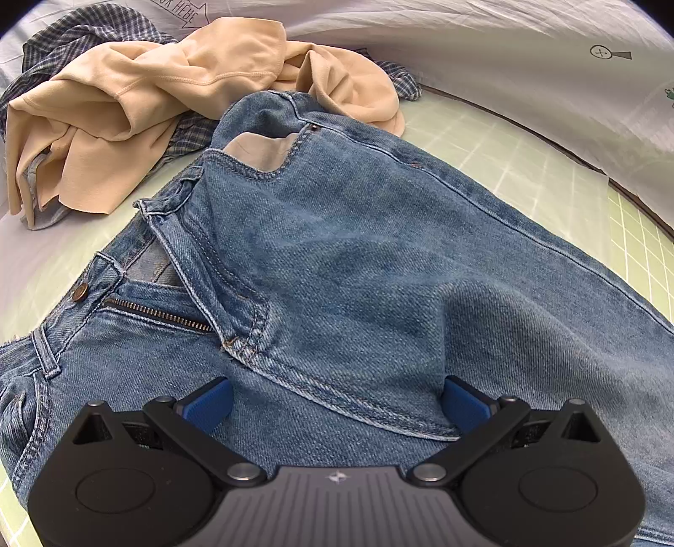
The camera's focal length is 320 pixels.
Does the camera see the beige garment seen at (160,110) at a greater distance than the surface at (294,51)?
=> No
Is the surface at (460,310) nearer the camera than the surface at (121,170), or is it the reverse?
=> surface at (460,310)
does the surface at (81,288) sit further than 81 mm away from the lens
=> Yes
Say how far the surface at (494,120) is from the beige garment seen at (160,110). (Unit: millimetres)
=> 387
Depth to the surface at (311,57), please. (Unit: millimetres)
=> 234
Quick one: depth of the surface at (494,120)? (Unit: millimetres)
=> 321
Calculate the distance from the surface at (460,310) to the surface at (76,316). (Unit: millimetres)
=> 221
Compute the depth of the surface at (76,316) in camera coordinates. (Unit: millimetres)
=> 149
